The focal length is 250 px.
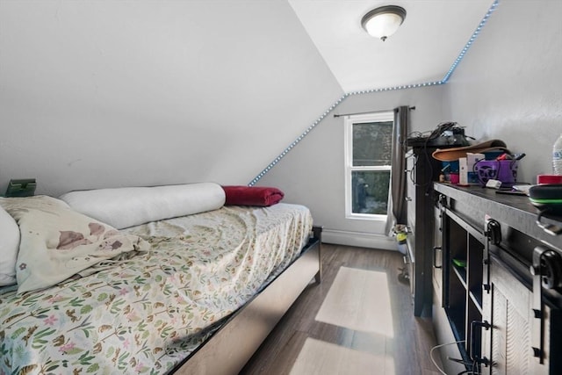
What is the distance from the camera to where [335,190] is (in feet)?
11.8

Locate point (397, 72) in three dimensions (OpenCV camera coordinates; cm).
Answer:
(122, -121, 262)

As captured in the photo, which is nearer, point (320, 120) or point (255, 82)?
point (255, 82)

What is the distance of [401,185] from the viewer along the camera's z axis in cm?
312

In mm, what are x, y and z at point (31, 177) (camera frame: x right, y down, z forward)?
(-1417, -55, 1419)

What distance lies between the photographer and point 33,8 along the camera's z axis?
2.97 ft

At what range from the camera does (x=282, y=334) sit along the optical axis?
5.67 feet

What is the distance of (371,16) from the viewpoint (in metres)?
1.58

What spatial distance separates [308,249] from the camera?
7.24ft

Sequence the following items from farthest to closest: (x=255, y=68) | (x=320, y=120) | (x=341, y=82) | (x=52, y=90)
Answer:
1. (x=320, y=120)
2. (x=341, y=82)
3. (x=255, y=68)
4. (x=52, y=90)

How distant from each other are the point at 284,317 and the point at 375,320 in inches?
26.5

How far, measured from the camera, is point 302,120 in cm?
323

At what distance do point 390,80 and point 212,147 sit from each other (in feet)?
6.98

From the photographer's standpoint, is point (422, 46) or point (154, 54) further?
point (422, 46)

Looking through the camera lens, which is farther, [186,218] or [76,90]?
[186,218]

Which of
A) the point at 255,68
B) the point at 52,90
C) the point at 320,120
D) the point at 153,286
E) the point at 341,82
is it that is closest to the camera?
the point at 153,286

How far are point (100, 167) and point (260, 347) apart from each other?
159cm

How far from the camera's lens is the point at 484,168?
1106 mm

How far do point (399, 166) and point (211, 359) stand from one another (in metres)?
2.90

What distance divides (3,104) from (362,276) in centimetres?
287

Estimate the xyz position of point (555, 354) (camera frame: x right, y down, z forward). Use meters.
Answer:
(0.49, 0.30, 0.45)

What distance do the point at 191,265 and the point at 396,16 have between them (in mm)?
1850

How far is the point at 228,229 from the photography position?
1.66m
